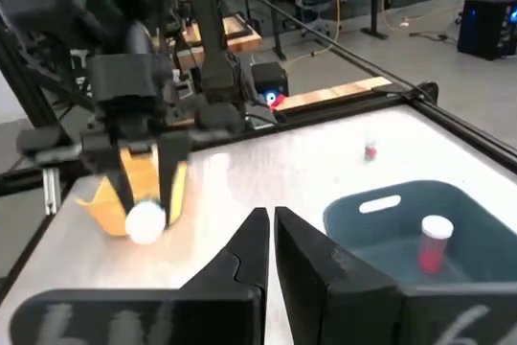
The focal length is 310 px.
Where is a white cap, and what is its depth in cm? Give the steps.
Position in the image: (144, 222)
Opposite edges: (146, 199), (146, 243)
Apparent size = 243 - 199 = 44 px
Real size: about 3.7 cm
Distance = focal length * real size / apparent size = 310 * 3.7 / 44 = 26.1 cm
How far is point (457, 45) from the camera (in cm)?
310.3
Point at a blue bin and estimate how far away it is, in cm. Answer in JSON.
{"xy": [478, 225], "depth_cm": 29.3}
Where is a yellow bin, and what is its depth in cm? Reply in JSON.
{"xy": [105, 211], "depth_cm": 42.7}
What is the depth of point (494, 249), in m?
0.28
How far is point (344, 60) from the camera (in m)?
3.52
